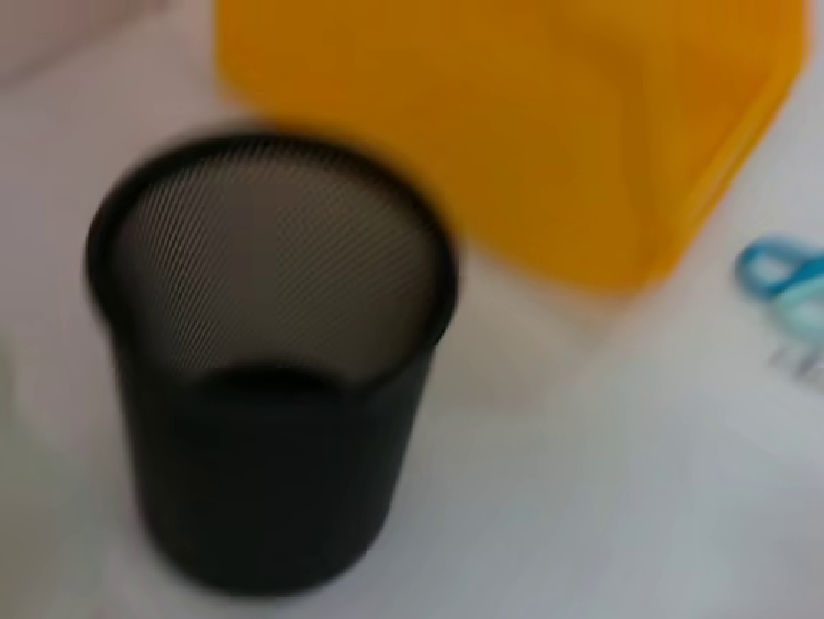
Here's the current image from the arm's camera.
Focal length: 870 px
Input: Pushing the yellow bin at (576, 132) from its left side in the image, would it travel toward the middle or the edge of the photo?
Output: the edge
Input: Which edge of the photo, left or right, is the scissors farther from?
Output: left
